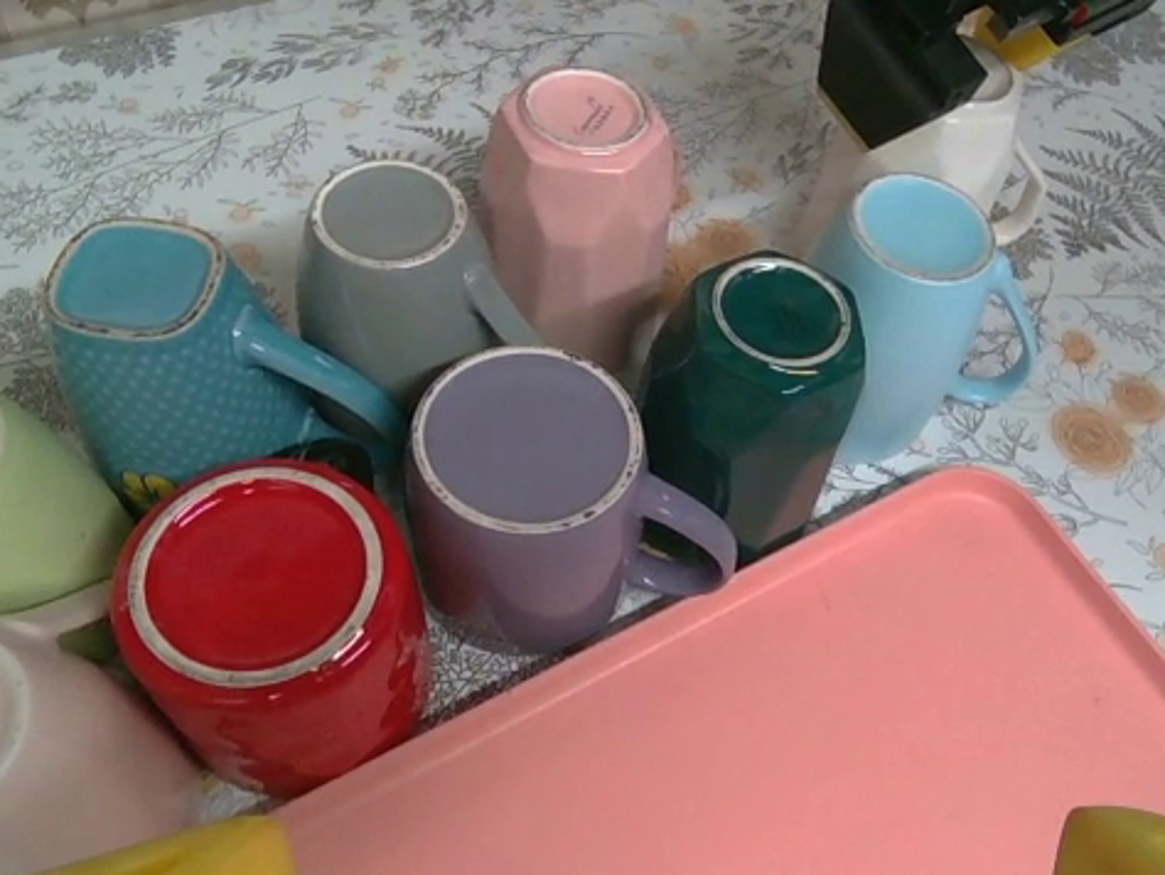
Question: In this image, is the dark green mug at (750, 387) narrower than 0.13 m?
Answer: yes

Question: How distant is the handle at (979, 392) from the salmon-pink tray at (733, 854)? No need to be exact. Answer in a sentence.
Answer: The direct distance between the salmon-pink tray at (733, 854) and the handle at (979, 392) works out to 0.23 m.

